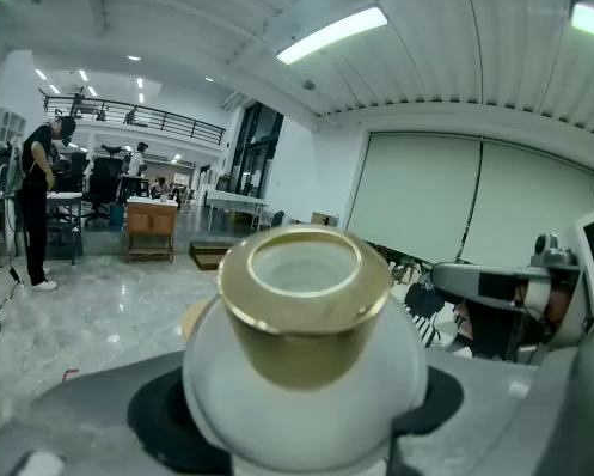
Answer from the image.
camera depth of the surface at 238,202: 339 cm
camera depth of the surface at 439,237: 194 cm
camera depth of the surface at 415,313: 157 cm
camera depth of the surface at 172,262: 200 cm
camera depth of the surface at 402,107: 193 cm
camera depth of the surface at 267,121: 446 cm
